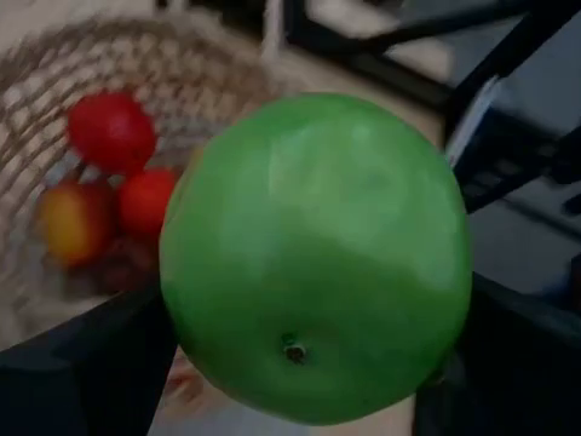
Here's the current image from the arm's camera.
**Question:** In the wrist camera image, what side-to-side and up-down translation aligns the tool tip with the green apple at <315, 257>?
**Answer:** Left by 4 mm, up by 25 mm.

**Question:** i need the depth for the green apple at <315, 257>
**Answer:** 72 mm.

